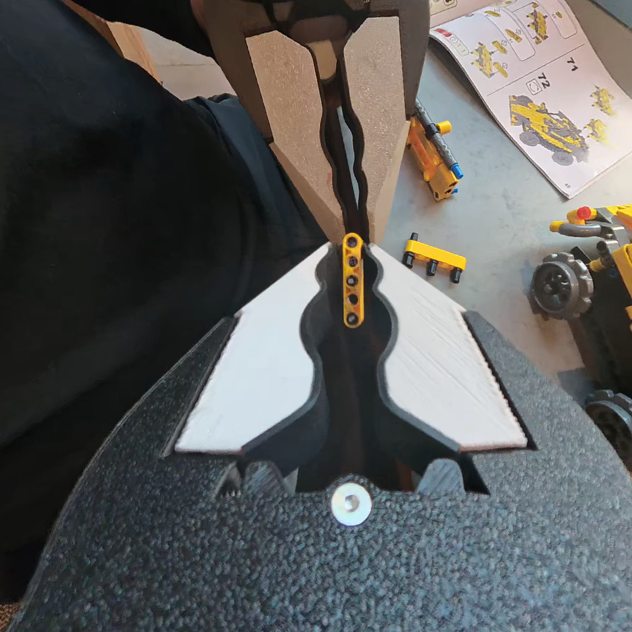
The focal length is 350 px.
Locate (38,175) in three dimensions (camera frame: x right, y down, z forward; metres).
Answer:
(-0.113, -0.060, 0.152)

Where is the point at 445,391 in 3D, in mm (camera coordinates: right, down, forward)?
(28, 16, 74)

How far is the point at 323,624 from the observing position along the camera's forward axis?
4.5 centimetres

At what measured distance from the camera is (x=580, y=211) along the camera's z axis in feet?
0.624

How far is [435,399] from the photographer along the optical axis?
2.84 inches

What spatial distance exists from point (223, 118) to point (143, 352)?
26.3 cm

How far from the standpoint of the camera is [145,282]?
19.2 centimetres

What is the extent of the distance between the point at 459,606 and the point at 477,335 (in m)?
0.057

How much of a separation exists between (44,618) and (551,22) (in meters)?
0.414

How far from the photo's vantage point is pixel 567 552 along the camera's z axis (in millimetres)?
47

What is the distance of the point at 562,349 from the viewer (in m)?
0.202

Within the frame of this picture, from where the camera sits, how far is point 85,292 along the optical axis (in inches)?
6.74

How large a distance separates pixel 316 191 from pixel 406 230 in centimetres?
9.0

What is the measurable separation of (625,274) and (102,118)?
0.929ft

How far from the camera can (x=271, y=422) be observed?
2.80 inches

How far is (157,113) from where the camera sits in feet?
0.688

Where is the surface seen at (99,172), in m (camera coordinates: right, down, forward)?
(-0.101, -0.070, 0.171)
